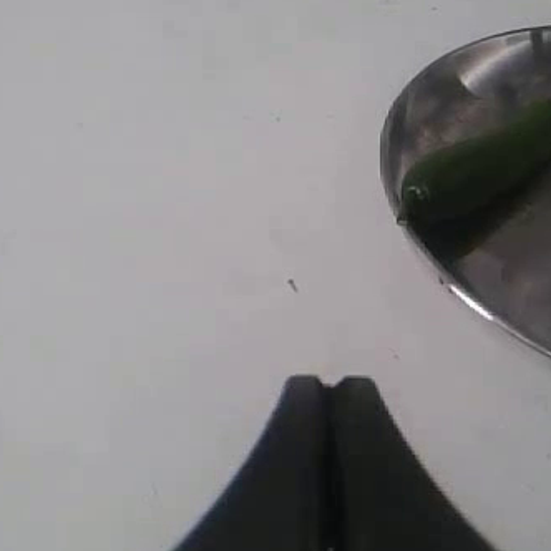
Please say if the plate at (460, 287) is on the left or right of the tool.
Right
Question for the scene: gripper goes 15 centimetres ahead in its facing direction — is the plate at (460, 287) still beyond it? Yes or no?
Yes
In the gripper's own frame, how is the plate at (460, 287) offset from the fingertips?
Right by 5.4 centimetres, down by 6.6 centimetres, forward by 19.0 centimetres
